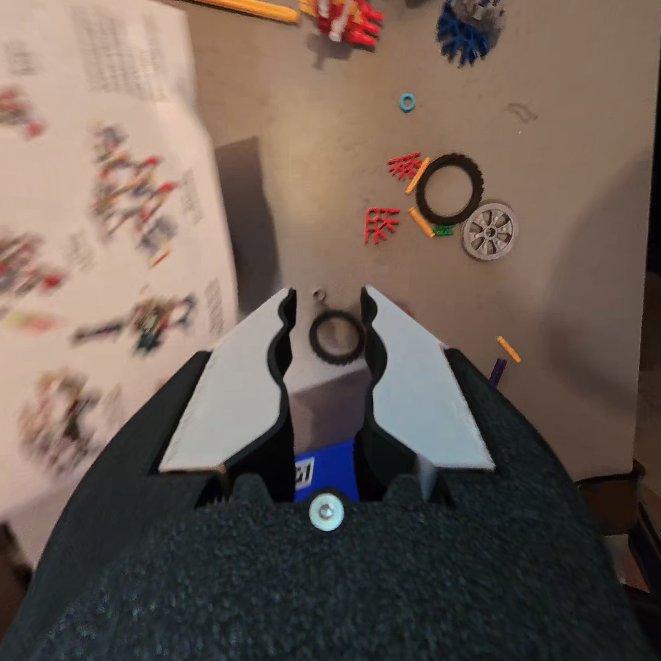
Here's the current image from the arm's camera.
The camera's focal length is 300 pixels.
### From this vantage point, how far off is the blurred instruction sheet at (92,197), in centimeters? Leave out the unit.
11

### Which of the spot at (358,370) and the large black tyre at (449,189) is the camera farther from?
spot at (358,370)

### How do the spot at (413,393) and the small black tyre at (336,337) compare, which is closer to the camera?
spot at (413,393)

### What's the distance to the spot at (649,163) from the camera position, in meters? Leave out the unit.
0.20

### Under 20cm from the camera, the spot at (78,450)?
Yes.

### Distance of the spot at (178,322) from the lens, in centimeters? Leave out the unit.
13

